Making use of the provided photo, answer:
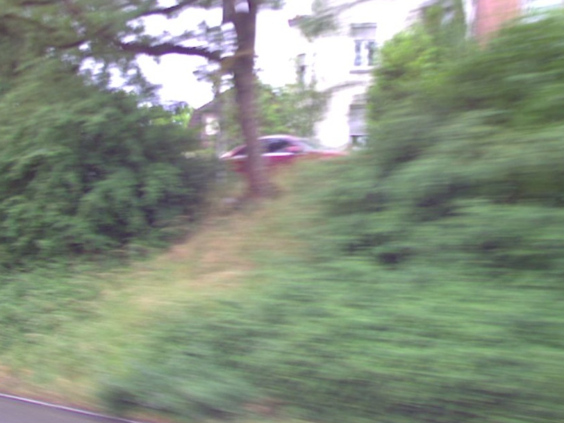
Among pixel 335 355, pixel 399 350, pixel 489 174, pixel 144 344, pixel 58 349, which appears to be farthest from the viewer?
pixel 58 349

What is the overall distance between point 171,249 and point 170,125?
222 cm

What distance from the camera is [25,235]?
12734mm

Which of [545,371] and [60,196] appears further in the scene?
[60,196]

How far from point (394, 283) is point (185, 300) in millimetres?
3717

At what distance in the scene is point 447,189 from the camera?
7620mm

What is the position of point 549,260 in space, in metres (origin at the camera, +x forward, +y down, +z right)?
(6.54, 0.45, 2.49)

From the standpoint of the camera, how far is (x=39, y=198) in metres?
12.4

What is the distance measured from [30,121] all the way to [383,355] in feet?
28.7

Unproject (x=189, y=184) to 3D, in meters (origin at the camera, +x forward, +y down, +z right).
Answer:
(13.45, -0.51, -1.80)

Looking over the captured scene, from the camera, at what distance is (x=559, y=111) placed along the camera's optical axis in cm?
766

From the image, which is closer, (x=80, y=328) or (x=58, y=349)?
(x=58, y=349)

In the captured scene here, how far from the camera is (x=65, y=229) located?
12.4 m

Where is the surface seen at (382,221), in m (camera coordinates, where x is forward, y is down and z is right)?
(8.03, 0.12, 1.15)

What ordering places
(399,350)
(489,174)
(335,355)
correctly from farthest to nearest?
(489,174) → (335,355) → (399,350)

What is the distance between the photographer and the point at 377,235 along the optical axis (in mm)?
8200

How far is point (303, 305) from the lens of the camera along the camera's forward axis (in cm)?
698

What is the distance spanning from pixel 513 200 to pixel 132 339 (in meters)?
5.10

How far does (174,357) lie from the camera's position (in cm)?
822

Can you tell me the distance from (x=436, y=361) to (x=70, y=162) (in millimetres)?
8293

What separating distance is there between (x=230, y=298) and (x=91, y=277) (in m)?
3.40

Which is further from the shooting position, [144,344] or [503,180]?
[144,344]

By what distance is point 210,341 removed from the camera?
8068 mm
